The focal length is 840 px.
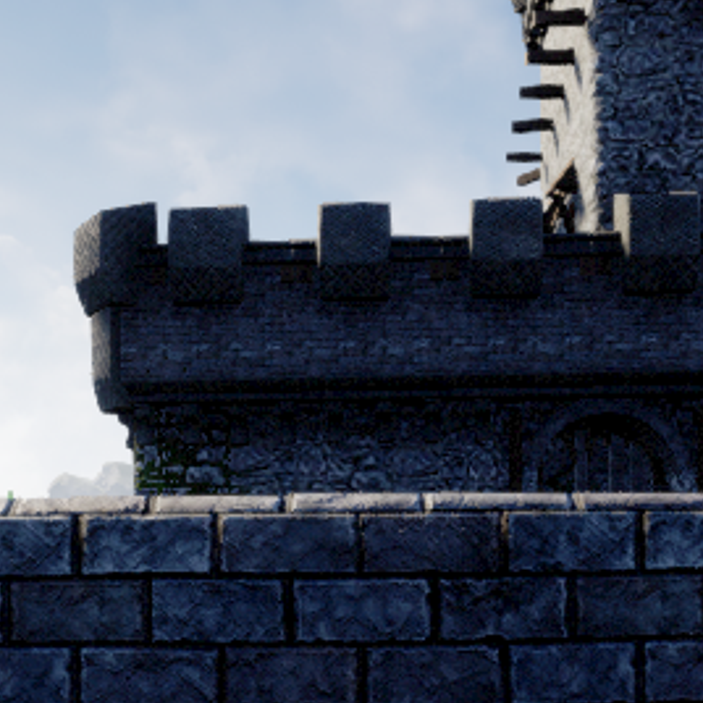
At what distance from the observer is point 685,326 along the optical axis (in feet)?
55.4

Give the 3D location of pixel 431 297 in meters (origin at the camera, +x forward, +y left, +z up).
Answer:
(17.49, -1.64, 0.95)

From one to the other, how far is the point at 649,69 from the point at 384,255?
1093 centimetres

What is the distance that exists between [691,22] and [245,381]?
51.0 ft

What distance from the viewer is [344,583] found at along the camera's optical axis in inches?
62.1

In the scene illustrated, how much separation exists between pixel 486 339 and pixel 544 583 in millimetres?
15806

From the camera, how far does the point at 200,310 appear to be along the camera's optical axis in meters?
17.9

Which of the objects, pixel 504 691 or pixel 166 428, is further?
pixel 166 428

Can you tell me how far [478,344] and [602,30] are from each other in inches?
445

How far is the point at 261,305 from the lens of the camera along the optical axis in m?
17.8

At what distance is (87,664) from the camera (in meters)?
1.58

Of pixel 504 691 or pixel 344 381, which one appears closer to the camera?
pixel 504 691

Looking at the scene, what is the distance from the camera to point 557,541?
1.59 m

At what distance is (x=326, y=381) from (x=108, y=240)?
5.17 metres

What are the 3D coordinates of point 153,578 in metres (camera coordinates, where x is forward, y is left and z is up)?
(1.61, 0.39, -0.45)

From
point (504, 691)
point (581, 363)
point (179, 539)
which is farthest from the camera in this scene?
point (581, 363)

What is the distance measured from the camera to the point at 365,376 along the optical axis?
17.2 meters

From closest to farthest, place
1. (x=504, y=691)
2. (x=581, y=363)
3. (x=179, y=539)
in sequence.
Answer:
(x=504, y=691) < (x=179, y=539) < (x=581, y=363)

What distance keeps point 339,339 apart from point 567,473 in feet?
65.7

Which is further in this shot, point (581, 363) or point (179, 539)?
point (581, 363)

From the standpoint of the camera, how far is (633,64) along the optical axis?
77.8 ft

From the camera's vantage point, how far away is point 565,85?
2823cm

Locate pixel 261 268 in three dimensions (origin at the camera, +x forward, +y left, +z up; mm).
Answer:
(17956, 1809, 1521)
